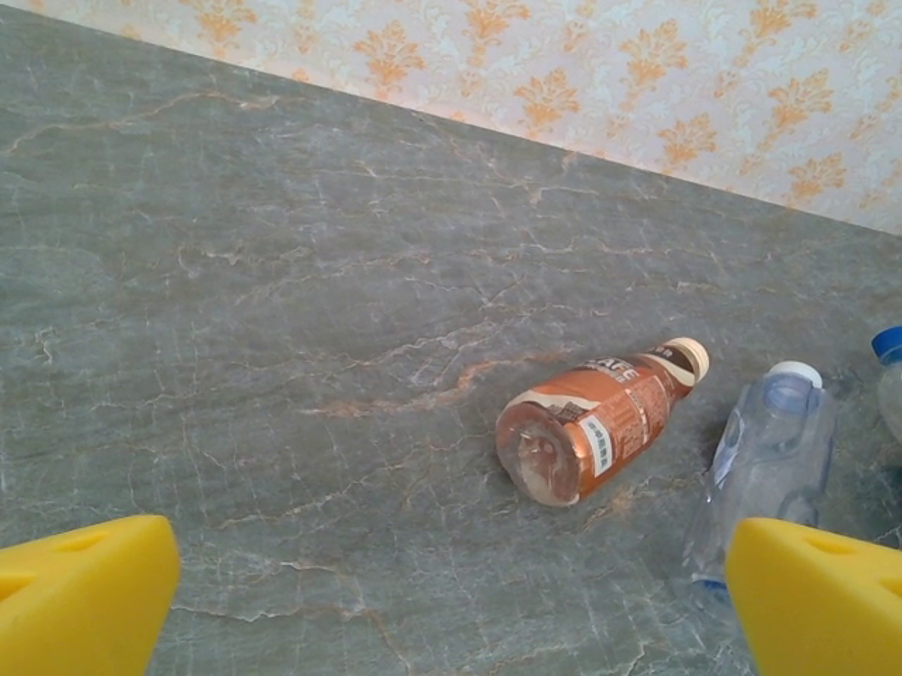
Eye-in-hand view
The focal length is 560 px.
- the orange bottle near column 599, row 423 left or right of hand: right
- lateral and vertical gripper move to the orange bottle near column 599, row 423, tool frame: 71 mm right, 79 mm down
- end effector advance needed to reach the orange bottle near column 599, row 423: 152 mm
